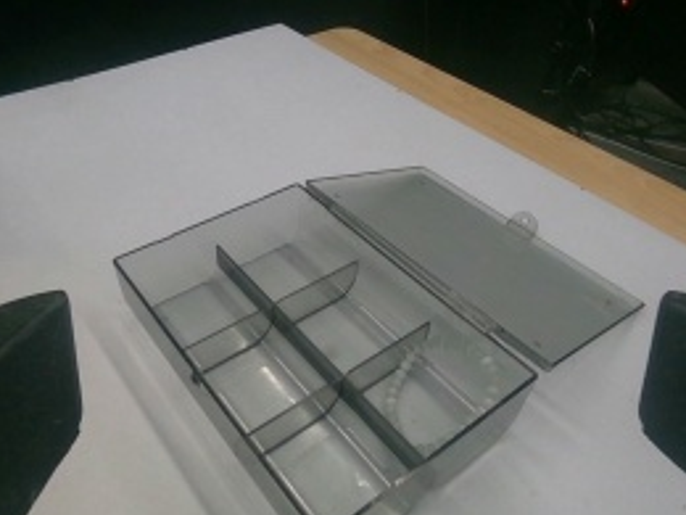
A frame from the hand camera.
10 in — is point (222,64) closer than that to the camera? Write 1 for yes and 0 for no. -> 0
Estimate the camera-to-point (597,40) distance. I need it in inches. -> 73.3
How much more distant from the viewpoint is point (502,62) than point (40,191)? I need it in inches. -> 50.6
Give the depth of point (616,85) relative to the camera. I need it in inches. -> 79.7
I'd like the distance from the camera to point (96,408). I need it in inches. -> 10.9
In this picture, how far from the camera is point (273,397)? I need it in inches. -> 11.4
